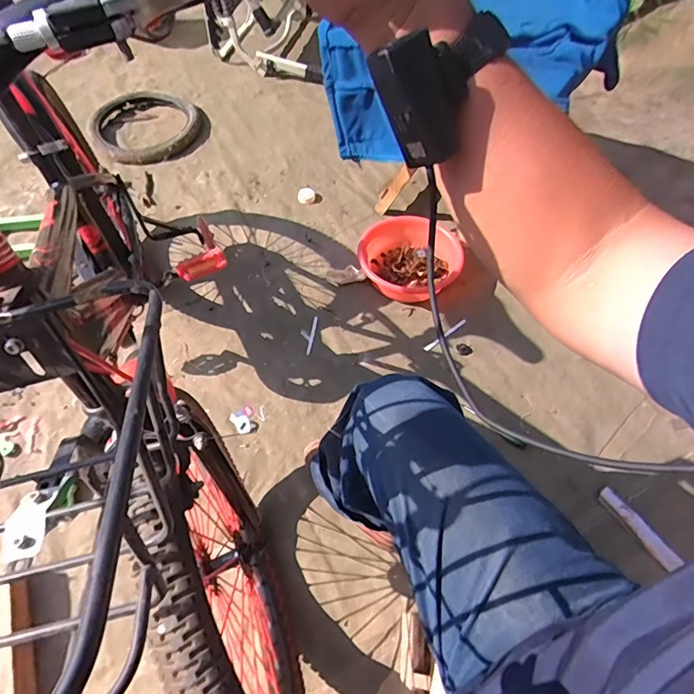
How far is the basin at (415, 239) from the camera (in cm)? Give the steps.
Edges: (357, 259), (465, 259)
Real span ≈ 29.2 cm
Apparent span = 465 - 357 = 108 px
Focal length ≈ 450 px
Depth = focal length × real span / apparent span = 450 × 29.2 / 108 = 121.7 cm
